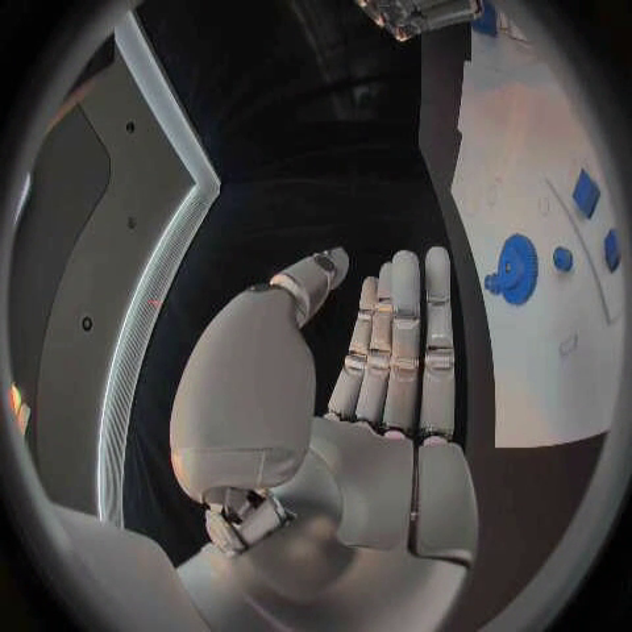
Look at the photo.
pixel <470, 406> distance to camera: 22 centimetres
pixel <465, 431> camera range: 22 centimetres
measured distance pixel <465, 431> to pixel <470, 406>: 4 centimetres
